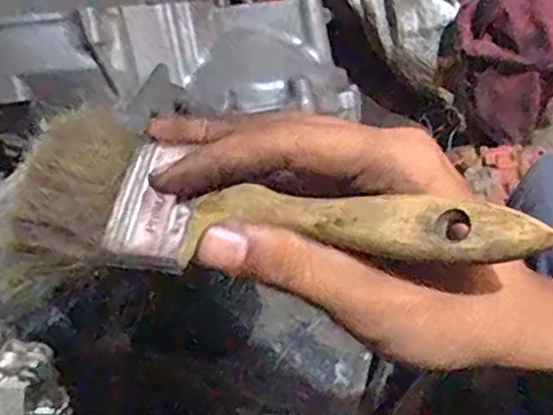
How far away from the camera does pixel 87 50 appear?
2.206 feet

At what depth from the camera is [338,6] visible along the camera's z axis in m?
1.00

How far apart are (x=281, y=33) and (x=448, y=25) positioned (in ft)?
0.97

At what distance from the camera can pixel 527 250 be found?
19.9cm

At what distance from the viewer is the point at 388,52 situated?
38.99 inches

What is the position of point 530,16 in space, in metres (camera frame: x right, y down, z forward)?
(0.336, -0.254, 0.842)

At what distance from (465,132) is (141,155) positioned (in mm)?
803

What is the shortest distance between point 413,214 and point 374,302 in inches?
1.37

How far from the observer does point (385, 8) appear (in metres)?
0.95

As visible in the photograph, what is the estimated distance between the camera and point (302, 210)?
0.23 metres

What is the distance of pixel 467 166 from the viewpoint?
0.91 meters

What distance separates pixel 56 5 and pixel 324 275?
0.97 m

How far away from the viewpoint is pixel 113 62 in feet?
2.22

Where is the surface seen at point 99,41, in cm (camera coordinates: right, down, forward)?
(-15.8, -15.4, 66.4)

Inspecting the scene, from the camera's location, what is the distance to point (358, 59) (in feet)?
3.40

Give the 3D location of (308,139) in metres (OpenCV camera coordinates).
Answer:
(0.012, -0.024, 0.235)

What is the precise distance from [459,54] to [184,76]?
399mm

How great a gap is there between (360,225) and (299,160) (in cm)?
3.2
